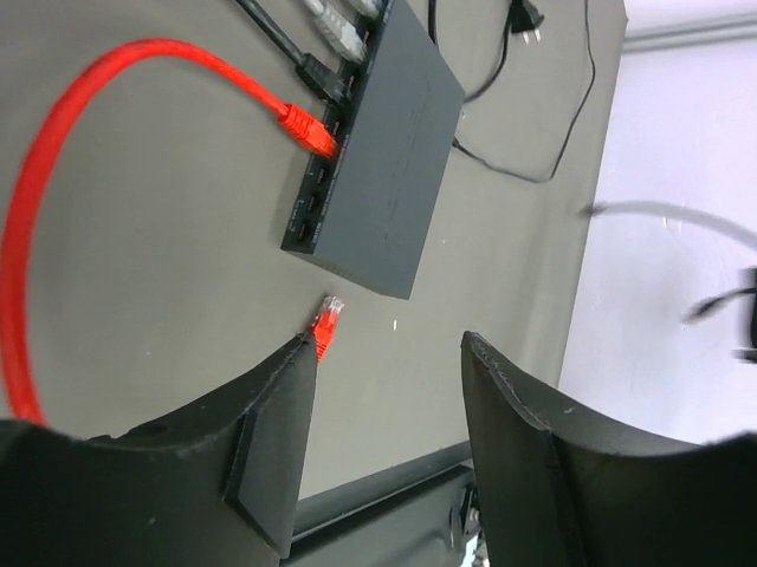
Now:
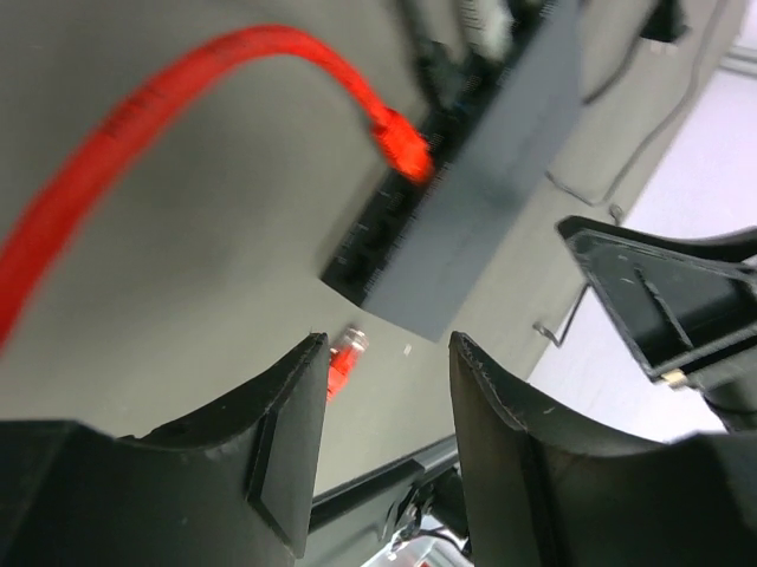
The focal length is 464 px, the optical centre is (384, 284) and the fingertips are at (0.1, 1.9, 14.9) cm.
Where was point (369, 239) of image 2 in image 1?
[308, 207]
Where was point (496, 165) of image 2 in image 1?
[395, 136]
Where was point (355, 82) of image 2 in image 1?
[245, 81]
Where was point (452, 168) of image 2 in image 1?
[351, 137]
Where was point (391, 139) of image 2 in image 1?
[294, 124]
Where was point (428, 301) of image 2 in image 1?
[380, 255]
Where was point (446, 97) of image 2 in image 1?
[329, 90]
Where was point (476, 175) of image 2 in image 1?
[378, 144]
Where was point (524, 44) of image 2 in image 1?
[375, 43]
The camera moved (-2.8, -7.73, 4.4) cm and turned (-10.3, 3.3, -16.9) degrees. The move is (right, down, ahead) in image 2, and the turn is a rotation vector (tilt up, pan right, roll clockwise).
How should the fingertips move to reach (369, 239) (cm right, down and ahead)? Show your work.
In image 1: (308, 207)
Lens distortion: small
Without the rotation = (308, 207) rotated by (10.3, -3.3, 16.9) degrees = (316, 93)
Parallax in y = 93 - 239 = -146 px
Pixels from centre = 93 - 284 = -191 px
Depth = (focal length * move down - pixels from centre * move ahead) / parallax = (464 * (-7.73) - (-191) * 4.4) / (-146) = (-3586.72 - (-840.4)) / (-146) = -2746.32 / (-146) = 18.8 cm
Right of the camera = (x - centre x) * depth / focal length = (369 - 384) * 18.8 / 464 = -0.6 cm
Down from the camera = (y - centre y) * depth / focal length = (239 - 284) * 18.8 / 464 = -1.8 cm
Offset = (right, down, depth) - fingertips = (-0.6, -1.8, 18.8) - (0.1, 1.9, 14.9) = (-0.7, -3.7, 3.9) cm
Would closing now pinch that exact spot? no
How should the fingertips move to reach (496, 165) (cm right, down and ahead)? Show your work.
In image 1: (395, 136)
Lens distortion: small
Without the rotation = (395, 136) rotated by (10.3, -3.3, 16.9) degrees = (427, 46)
Parallax in y = 46 - 165 = -119 px
Pixels from centre = 46 - 284 = -238 px
Depth = (focal length * move down - pixels from centre * move ahead) / parallax = (464 * (-7.73) - (-238) * 4.4) / (-119) = (-3586.72 - (-1047.2)) / (-119) = -2539.52 / (-119) = 21.3 cm
Right of the camera = (x - centre x) * depth / focal length = (496 - 384) * 21.3 / 464 = 5.1 cm
Down from the camera = (y - centre y) * depth / focal length = (165 - 284) * 21.3 / 464 = -5.5 cm
Offset = (right, down, depth) - fingertips = (5.1, -5.5, 21.3) - (0.1, 1.9, 14.9) = (5.0, -7.4, 6.4) cm
Would closing now pinch that exact spot? no
